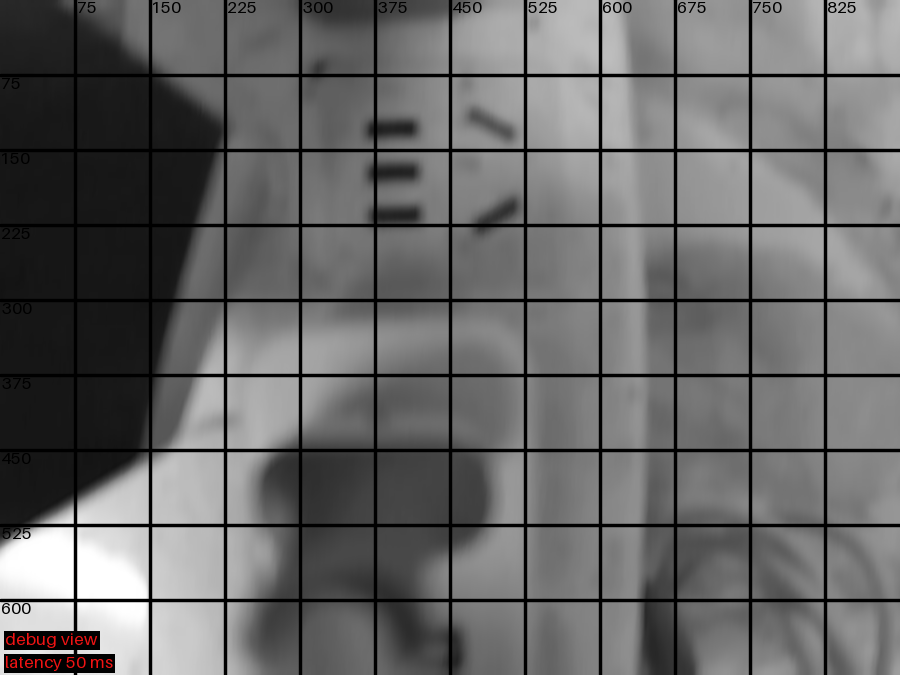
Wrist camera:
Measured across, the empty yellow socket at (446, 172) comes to 1.3 in.
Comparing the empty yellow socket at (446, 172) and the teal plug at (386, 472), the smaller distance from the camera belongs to the teal plug.
